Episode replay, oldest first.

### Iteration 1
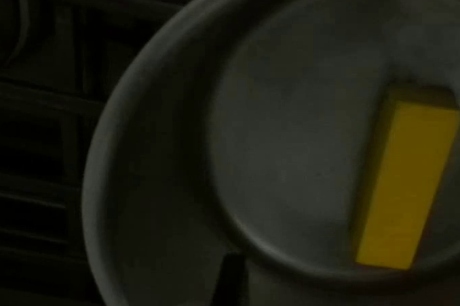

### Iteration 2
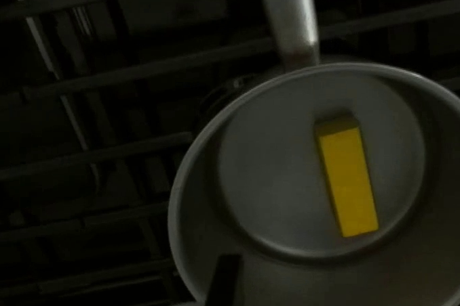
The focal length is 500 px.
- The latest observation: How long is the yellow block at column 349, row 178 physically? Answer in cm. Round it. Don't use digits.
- Eight centimetres.
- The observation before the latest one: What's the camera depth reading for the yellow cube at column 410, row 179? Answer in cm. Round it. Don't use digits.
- Twenty-one centimetres.
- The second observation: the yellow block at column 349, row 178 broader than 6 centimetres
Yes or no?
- No.
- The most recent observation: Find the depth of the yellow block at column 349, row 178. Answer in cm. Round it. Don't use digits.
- Thirty-four centimetres.
